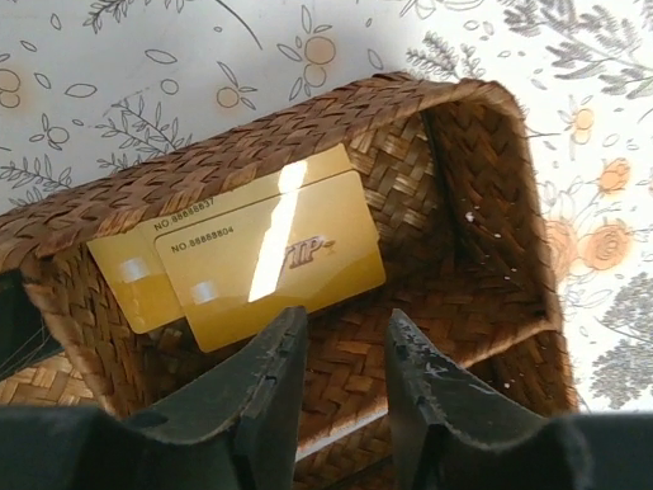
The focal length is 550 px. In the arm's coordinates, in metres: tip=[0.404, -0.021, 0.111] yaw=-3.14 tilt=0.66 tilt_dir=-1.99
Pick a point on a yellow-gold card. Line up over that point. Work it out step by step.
Yellow-gold card: pixel (283, 254)
Where the gripper would land: (284, 244)
Offset right in the picture ≈ 0.000 m
Offset up in the picture ≈ -0.004 m
Picture right, in the arm's axes = (cos(yaw), sin(yaw)) = (cos(-3.14), sin(-3.14)) = (-1.000, -0.002)
Picture up, in the arm's axes = (-sin(yaw), cos(yaw)) = (0.002, -1.000)
Move = offset right × picture right + offset up × picture up = 0.000 × (-1.000, -0.002) + (-0.004) × (0.002, -1.000) = (0.000, 0.004) m
New position = tip + move = (0.404, -0.021) + (0.000, 0.004) = (0.404, -0.017) m
Distance to move = √(0.000² + 0.004²) = 0.004 m
Lined up already (within 0.02 m)? 0.004 < 0.02, so yes
